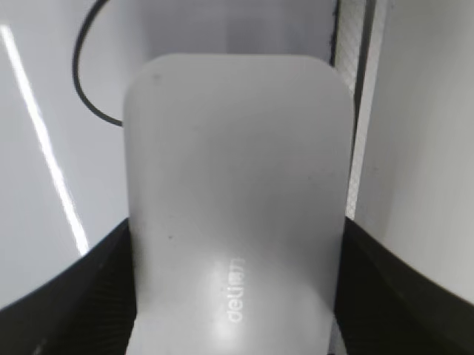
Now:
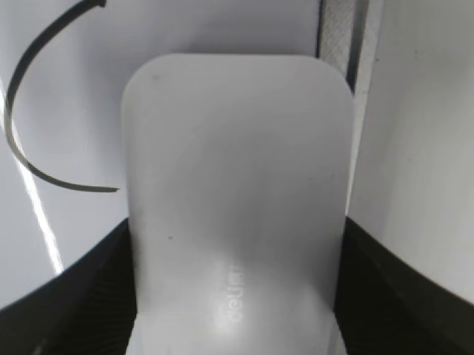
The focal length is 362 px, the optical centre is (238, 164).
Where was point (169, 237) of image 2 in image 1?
moved
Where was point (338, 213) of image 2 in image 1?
moved
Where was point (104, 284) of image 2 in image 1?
on the gripper
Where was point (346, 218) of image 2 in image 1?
on the gripper
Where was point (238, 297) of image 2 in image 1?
moved
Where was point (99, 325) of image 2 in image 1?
on the gripper
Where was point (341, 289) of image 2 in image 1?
on the gripper
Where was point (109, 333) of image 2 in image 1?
on the gripper
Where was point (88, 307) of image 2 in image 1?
on the gripper
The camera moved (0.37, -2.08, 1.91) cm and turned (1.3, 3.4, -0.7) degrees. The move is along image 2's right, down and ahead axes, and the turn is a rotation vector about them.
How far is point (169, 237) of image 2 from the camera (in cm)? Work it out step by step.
In image 1: it moved, so can't triangulate
Depth ≈ 10.0 cm
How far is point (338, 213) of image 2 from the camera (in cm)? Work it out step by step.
In image 1: it moved, so can't triangulate
Depth ≈ 10.1 cm
